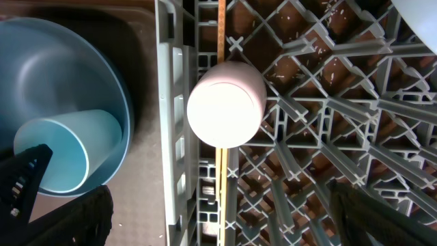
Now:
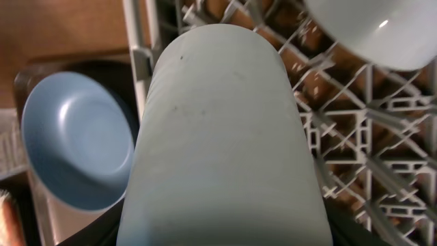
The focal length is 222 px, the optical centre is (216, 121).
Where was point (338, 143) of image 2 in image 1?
[350, 130]
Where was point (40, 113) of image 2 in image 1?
out of view
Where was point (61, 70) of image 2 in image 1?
[18, 16]
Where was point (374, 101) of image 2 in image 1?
[389, 93]
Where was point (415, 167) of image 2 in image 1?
[409, 156]
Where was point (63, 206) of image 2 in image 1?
hidden
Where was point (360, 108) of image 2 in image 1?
[374, 98]
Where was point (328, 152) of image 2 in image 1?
[337, 139]
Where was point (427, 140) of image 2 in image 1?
[425, 132]
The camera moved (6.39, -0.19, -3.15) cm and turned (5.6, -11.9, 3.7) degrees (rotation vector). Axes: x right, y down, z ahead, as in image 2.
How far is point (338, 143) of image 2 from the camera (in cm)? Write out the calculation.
In image 1: (350, 130)
Lens distortion: small
Corrected for the turn = (350, 130) rotated by (-5.6, 11.9, -3.7) degrees = (426, 143)
Shift in x = 426 - 338 = 88 px
Pixels from centre = 426 - 216 = 210 px
Depth = (focal length * move right - pixels from centre * move ahead) / shift = (222 * 6.39 - 210 * (-3.15)) / 88 = (1418.58 - (-661.5)) / 88 = 2080.08 / 88 = 23.6 cm
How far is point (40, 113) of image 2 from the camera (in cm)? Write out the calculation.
In image 1: out of view, so can't triangulate
Depth by eye ≈ 33.4 cm
